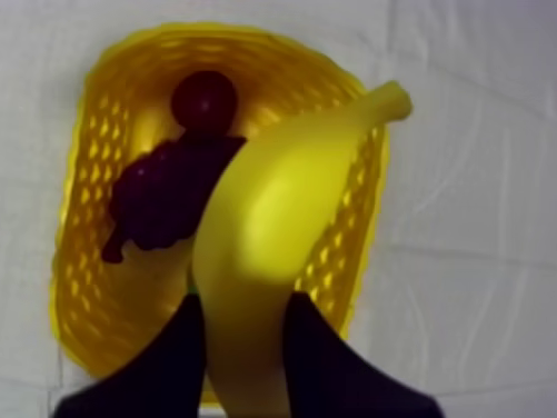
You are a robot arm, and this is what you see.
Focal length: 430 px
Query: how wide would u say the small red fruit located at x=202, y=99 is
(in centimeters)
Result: 4.4 centimetres.
